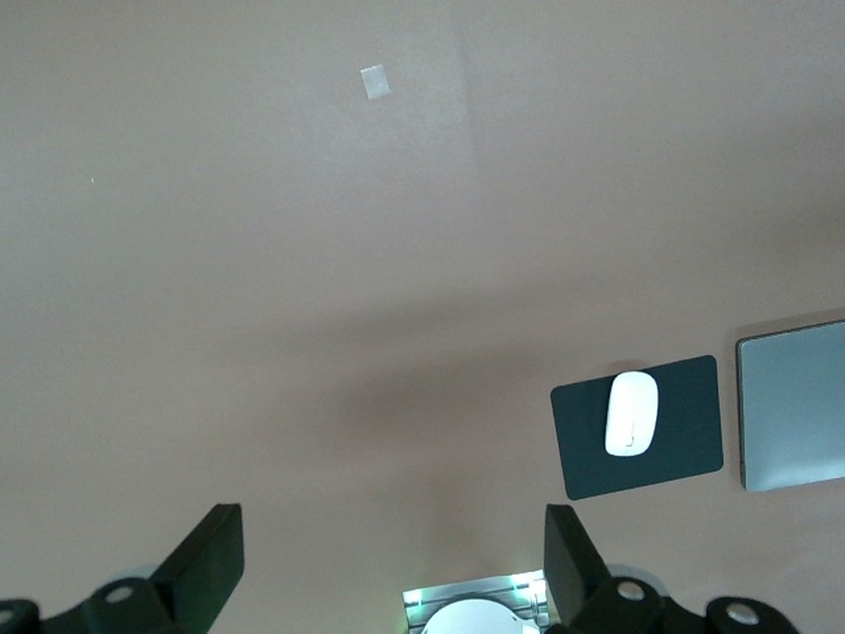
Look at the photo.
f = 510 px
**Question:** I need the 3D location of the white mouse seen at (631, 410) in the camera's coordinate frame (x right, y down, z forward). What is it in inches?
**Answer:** (9.8, 4.2, 24.3)

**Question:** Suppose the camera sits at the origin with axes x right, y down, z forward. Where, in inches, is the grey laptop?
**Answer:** (17.7, 2.2, 24.4)

